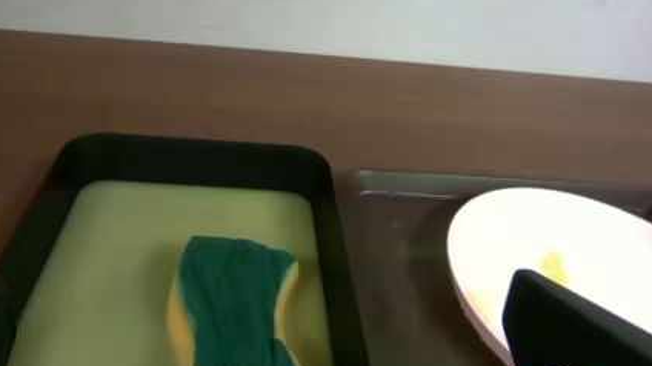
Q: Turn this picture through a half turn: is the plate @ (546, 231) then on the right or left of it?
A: left
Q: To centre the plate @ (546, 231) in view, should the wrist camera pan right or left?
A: right
